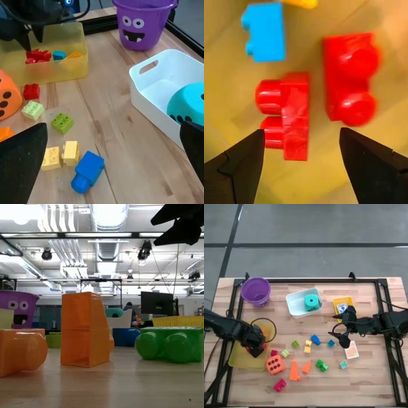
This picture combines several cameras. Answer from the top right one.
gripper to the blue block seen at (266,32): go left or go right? Left.
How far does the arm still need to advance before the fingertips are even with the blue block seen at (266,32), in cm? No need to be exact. Roughly 2 centimetres ahead of the tips.
